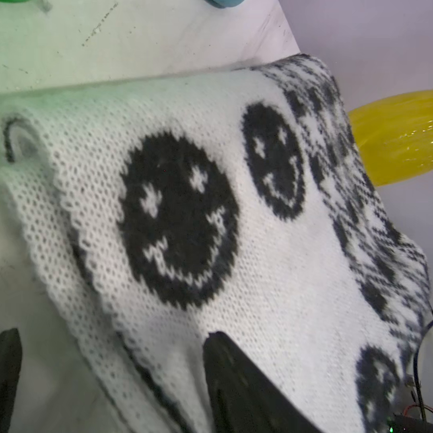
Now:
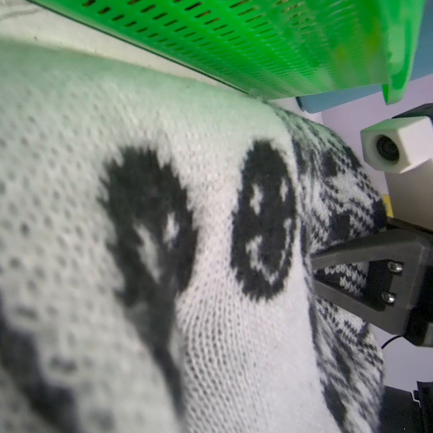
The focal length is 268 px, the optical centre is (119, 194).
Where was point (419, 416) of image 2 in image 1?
out of view
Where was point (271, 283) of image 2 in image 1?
moved
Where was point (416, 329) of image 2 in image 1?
out of view
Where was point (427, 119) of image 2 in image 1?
out of view
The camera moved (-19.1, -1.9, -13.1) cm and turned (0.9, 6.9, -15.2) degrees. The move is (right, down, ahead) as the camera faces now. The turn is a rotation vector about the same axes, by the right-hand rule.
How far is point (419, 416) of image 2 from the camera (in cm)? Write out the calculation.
Same point in image 1: out of view, so can't triangulate
Depth by eye ≈ 30.9 cm
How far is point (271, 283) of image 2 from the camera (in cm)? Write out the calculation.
Same point in image 1: it moved, so can't triangulate
Depth by eye ≈ 12.1 cm
